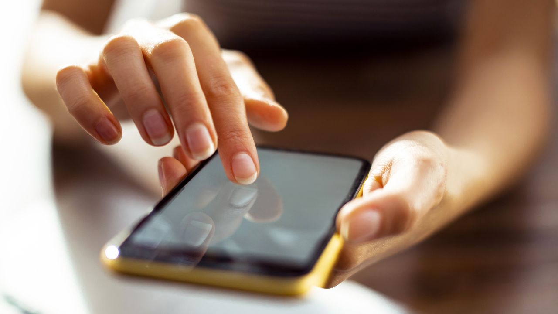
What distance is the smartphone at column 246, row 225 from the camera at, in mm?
248 mm
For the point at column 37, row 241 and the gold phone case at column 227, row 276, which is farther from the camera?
The point at column 37, row 241
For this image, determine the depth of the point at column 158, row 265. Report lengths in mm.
225 mm
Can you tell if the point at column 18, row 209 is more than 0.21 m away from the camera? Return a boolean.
True
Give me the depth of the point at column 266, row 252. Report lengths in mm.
231 mm
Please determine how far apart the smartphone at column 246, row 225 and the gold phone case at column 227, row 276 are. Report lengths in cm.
3.1 cm
